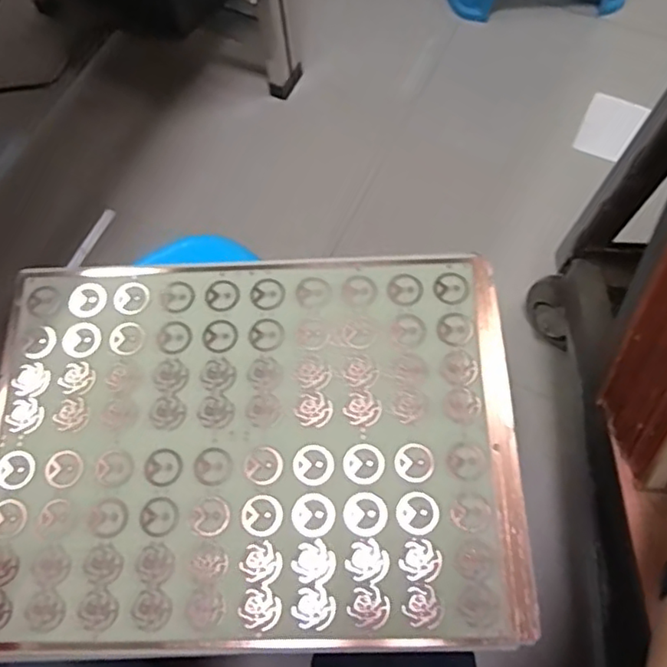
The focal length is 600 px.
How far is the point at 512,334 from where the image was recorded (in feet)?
3.281

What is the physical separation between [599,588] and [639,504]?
5.14 inches

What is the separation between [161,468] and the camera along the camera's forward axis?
46.4cm

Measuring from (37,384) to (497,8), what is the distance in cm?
120.5

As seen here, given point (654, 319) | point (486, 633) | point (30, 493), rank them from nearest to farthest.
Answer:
1. point (486, 633)
2. point (30, 493)
3. point (654, 319)

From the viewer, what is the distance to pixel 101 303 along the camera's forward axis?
0.520 meters

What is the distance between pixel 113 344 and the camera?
1.664 feet

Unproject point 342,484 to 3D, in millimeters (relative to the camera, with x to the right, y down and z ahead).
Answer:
(7, 116, 452)

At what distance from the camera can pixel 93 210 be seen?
118.6cm

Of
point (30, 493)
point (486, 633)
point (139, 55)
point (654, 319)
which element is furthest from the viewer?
point (139, 55)

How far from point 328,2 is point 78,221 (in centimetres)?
69.0

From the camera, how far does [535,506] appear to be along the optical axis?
0.907 meters

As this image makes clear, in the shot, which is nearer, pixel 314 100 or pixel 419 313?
pixel 419 313

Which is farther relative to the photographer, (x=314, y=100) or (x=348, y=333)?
(x=314, y=100)

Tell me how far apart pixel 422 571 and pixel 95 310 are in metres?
0.344

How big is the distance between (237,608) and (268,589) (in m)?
0.026

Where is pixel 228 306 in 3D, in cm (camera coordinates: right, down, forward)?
(-9.1, -2.3, 51.6)

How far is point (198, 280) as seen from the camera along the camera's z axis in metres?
0.526

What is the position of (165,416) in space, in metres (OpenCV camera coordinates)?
(-0.136, 0.068, 0.480)

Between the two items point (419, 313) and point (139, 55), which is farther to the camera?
point (139, 55)

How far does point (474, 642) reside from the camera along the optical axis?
16.12 inches

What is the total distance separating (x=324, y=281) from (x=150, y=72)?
838mm

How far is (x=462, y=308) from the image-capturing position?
1.662ft
